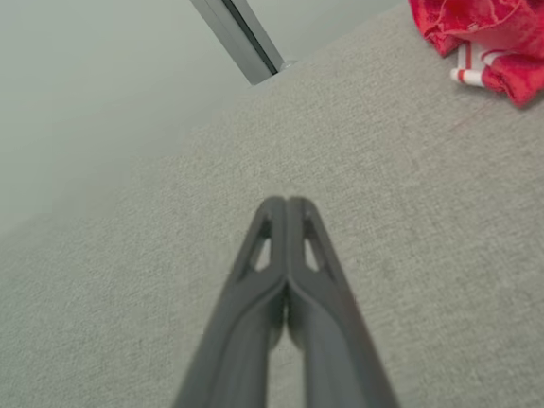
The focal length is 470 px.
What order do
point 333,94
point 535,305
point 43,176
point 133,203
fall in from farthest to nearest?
point 43,176 → point 133,203 → point 333,94 → point 535,305

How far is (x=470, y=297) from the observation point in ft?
0.552

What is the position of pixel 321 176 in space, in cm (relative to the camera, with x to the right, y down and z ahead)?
(2.7, -1.6, 25.9)

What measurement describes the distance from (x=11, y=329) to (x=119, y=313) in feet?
0.383

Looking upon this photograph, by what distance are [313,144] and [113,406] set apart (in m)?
0.178

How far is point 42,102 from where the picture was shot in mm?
745

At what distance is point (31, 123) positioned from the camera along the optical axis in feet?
2.522

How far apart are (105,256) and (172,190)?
0.065 m

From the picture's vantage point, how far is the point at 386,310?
0.602 ft

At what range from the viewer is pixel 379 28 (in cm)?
36.4

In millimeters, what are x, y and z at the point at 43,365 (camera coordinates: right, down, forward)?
(-136, 96, 285)

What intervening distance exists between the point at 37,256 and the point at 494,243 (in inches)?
14.57

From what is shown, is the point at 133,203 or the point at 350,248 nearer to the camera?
the point at 350,248

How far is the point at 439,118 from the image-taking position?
23.8 centimetres

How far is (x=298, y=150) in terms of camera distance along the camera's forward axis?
0.953 feet

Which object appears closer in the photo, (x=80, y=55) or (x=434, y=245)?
(x=434, y=245)

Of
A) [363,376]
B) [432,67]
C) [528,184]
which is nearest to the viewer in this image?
[363,376]

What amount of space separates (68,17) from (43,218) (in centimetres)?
33.0

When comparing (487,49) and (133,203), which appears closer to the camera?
(487,49)

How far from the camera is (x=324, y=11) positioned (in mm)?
663

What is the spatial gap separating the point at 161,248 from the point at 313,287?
237 millimetres

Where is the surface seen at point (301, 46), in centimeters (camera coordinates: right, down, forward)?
(4.4, -24.1, 69.9)

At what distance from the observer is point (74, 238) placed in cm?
39.2
